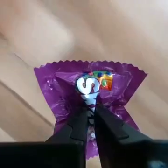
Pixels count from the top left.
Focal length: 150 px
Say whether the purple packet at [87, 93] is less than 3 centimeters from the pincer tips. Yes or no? Yes.
